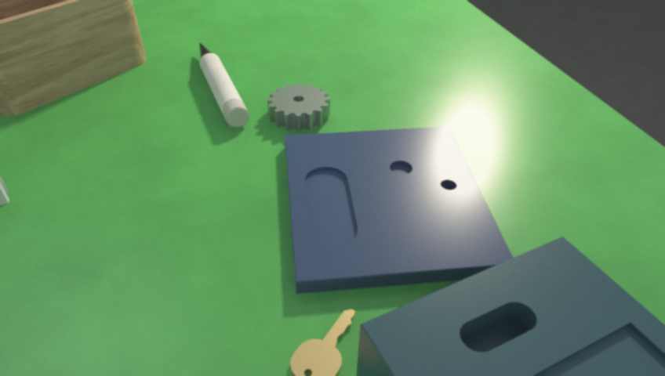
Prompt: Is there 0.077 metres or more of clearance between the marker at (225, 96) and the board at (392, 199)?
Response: No.

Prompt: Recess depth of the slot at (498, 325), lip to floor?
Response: Around 0.016 metres.

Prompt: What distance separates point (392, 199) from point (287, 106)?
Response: Around 0.127 metres.

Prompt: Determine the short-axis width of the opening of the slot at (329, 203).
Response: Around 0.029 metres.

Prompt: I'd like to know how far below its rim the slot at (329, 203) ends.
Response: Around 0.003 metres.

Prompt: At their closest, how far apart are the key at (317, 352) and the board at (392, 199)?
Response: Around 0.015 metres.

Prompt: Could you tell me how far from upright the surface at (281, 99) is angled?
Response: Around 90°.

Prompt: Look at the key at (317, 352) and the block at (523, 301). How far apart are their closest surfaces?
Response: Around 0.008 metres.

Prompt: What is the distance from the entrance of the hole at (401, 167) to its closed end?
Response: Around 0.004 metres.

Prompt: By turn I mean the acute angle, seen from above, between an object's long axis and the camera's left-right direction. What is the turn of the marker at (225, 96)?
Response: Around 67°.

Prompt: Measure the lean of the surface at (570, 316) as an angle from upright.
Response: Around 90°.

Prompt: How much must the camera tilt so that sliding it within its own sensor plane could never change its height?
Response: Around 49°.

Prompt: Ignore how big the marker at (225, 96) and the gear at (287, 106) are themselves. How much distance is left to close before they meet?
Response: Around 0.016 metres.

